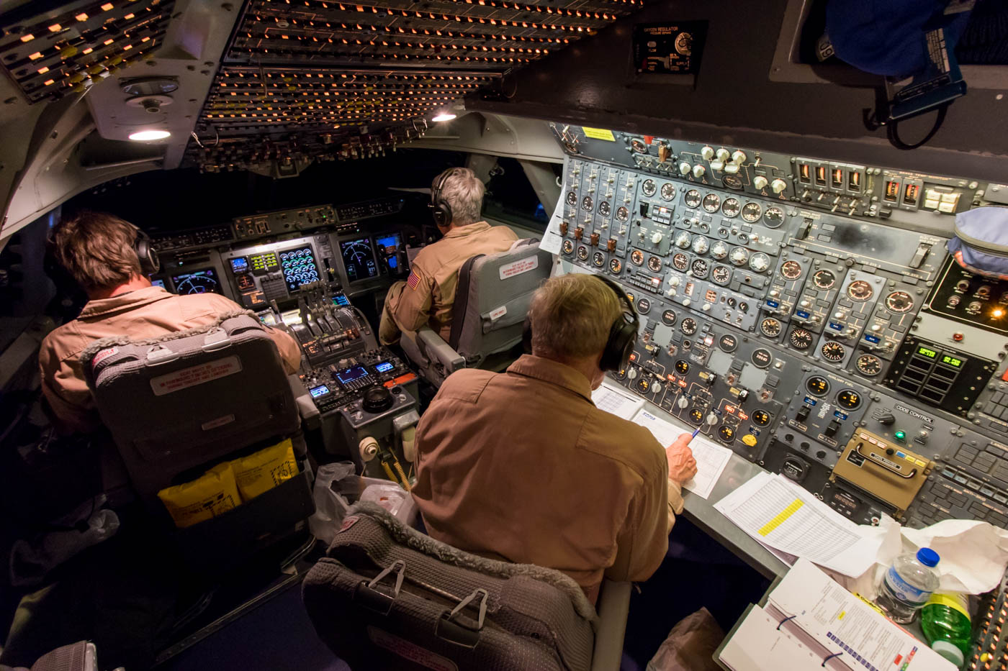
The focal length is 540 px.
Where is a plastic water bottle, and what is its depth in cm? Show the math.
Position in the image: (947, 626)
Opposite edges: (940, 593), (957, 665)
Apparent size = sqrt((957 - 940)**2 + (665 - 593)**2) = 74 px
Physical size ~ 11.9 cm
Distance = focal length * physical size / apparent size = 540 * 11.9 / 74 = 86.8 cm
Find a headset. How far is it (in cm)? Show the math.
Position in the image: (615, 332)
Opposite edges: (522, 344), (639, 327)
Apparent size = sqrt((639 - 522)**2 + (344 - 327)**2) = 118 px
Physical size ~ 19.2 cm
Distance = focal length * physical size / apparent size = 540 * 19.2 / 118 = 87.9 cm
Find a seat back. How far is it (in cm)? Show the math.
Position in the image: (191, 397)
Opposite edges: (100, 413), (285, 379)
Apparent size = sqrt((285 - 100)**2 + (413 - 379)**2) = 188 px
Physical size ~ 37.6 cm
Distance = focal length * physical size / apparent size = 540 * 37.6 / 188 = 108.0 cm
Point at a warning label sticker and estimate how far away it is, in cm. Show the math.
Position in the image: (194, 375)
Opposite edges: (151, 388), (241, 362)
Apparent size = sqrt((241 - 151)**2 + (388 - 362)**2) = 94 px
Physical size ~ 18.2 cm
Distance = focal length * physical size / apparent size = 540 * 18.2 / 94 = 104.6 cm
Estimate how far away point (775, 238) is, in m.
1.148
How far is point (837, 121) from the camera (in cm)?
61.8
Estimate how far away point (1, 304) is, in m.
1.514
